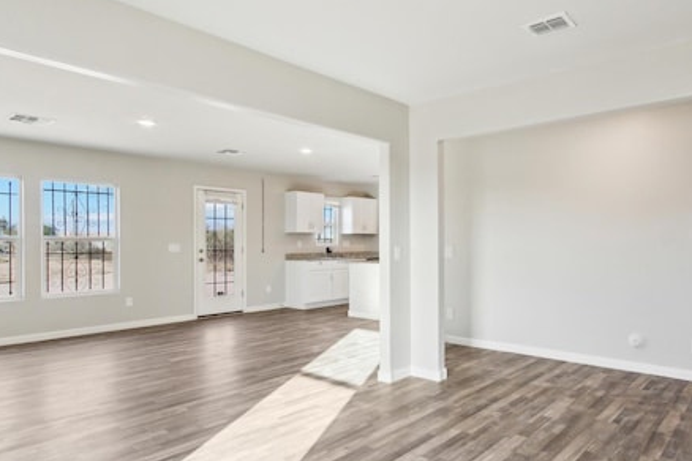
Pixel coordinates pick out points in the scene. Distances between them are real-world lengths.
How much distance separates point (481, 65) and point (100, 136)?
4855mm

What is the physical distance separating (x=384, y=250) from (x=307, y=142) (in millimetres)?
2579

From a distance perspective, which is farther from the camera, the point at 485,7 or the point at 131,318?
the point at 131,318

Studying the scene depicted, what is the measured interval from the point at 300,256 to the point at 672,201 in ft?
22.7

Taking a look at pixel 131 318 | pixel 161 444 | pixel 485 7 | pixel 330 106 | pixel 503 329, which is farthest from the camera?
pixel 131 318

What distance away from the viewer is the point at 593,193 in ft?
15.2

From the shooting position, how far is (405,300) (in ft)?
14.9

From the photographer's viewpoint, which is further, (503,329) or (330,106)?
(503,329)

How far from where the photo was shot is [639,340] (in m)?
4.28

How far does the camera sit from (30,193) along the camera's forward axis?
22.4 feet

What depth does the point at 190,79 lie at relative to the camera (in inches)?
119

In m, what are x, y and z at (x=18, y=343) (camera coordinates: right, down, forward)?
(-4.07, 1.43, 6.58)

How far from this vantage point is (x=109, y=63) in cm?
271

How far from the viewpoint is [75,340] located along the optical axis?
6.78 metres

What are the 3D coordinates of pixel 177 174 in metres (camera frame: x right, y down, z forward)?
(-2.65, -0.88, 8.21)

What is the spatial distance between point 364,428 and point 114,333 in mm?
5107

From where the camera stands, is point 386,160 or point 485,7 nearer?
point 485,7

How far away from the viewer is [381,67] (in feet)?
12.0

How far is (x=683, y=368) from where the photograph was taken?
4.04 metres

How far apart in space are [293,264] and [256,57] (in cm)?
644

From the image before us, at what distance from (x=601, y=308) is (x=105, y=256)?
6.69 meters

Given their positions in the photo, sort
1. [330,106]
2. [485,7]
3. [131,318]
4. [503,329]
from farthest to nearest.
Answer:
1. [131,318]
2. [503,329]
3. [330,106]
4. [485,7]

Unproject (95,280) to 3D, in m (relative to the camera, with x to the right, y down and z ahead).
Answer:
(-3.54, 0.73, 7.41)
